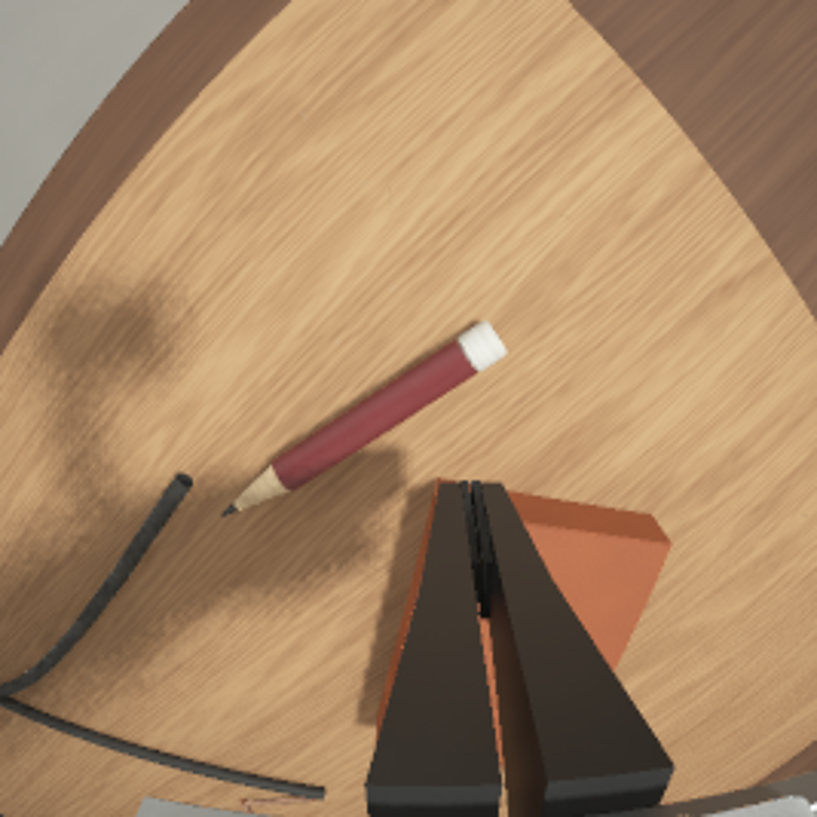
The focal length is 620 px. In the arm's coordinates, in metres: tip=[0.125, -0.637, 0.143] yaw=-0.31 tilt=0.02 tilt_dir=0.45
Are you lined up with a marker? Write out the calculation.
Marker: at (377, 414)
Where the gripper would land: (457, 433)
Offset right in the image ≈ -0.025 m
Offset up in the image ≈ 0.010 m
Image right, in the arm's axes = (cos(yaw), sin(yaw)) = (cos(-0.31), sin(-0.31)) = (0.952, -0.305)
Image up, in the arm's axes = (-sin(yaw), cos(yaw)) = (0.305, 0.952)
Move = offset right * image right + offset up * image up = -0.025 * (0.952, -0.305) + 0.010 * (0.305, 0.952) = (-0.021, 0.017) m
Goal = tip + move = (0.125, -0.637) + (-0.021, 0.017) = (0.104, -0.620) m
Length of the move = sqrt((-0.021)^2 + 0.017^2) = 0.027 m
Lined up (within 0.02 m)? 0.027 >= 0.02, so no
